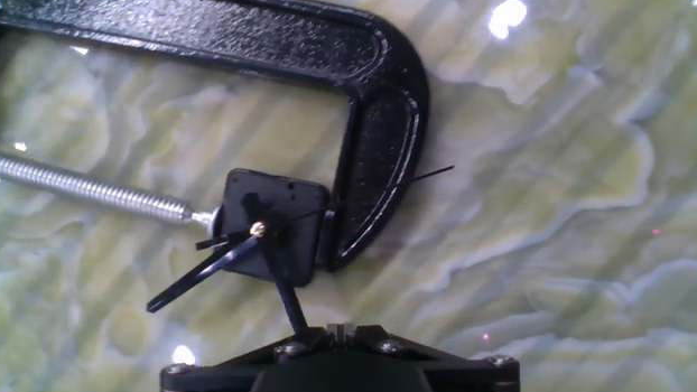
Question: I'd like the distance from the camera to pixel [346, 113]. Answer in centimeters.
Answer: 27.3

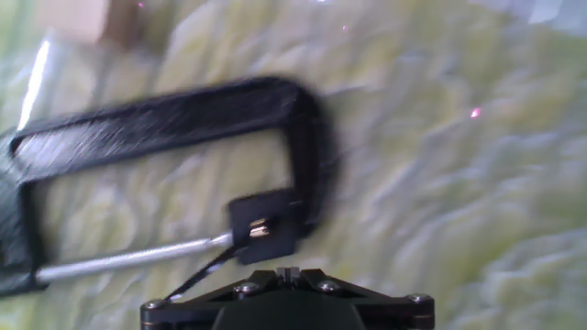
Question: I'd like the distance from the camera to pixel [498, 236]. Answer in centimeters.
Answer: 38.2

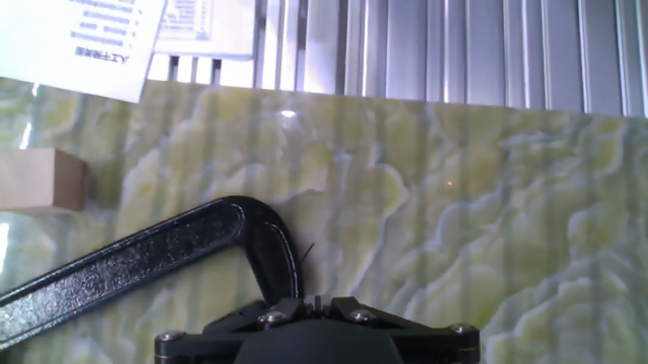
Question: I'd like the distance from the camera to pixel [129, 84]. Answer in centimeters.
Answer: 42.0

